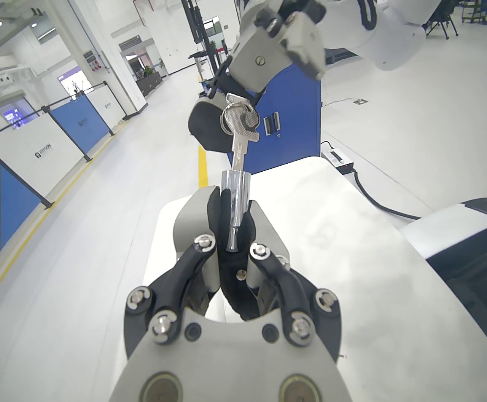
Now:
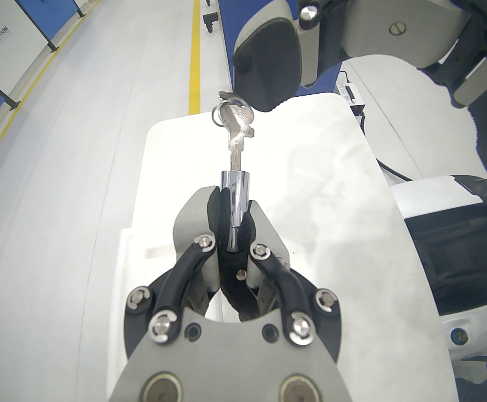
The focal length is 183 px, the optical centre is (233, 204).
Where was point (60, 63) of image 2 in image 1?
[92, 170]
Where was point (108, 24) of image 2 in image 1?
[133, 139]
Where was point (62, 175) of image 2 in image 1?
[83, 264]
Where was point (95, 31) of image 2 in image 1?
[123, 144]
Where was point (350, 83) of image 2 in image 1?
[334, 149]
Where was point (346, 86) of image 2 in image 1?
[331, 152]
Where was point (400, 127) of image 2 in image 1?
[394, 174]
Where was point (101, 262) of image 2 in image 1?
[110, 357]
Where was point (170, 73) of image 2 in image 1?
[182, 167]
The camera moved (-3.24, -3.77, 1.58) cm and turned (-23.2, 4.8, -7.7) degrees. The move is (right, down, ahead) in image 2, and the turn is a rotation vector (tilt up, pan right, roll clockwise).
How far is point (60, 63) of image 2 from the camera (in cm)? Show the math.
Match in image 1: (92, 170)
Lens distortion: too large to triangulate
Estimated depth ≈ 245.3 cm
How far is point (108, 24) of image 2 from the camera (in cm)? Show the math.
Match in image 1: (133, 139)
Lens distortion: too large to triangulate
Estimated depth ≈ 275.9 cm
